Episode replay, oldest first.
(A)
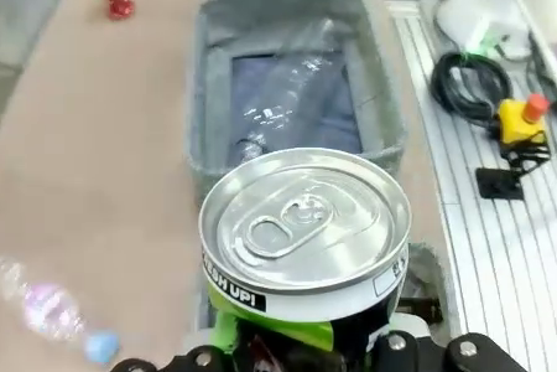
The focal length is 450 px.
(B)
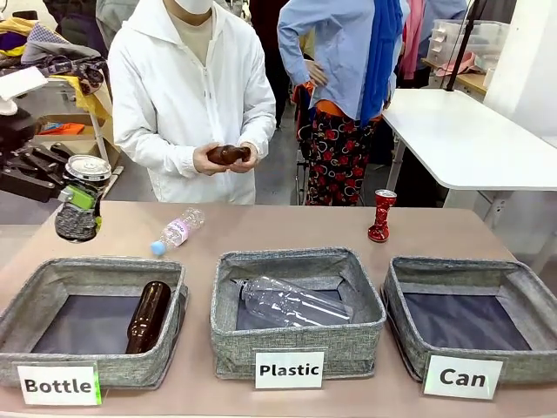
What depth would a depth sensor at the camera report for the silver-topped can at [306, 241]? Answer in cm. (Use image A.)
That's 11.0 centimetres.
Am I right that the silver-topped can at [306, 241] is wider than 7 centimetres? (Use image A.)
no
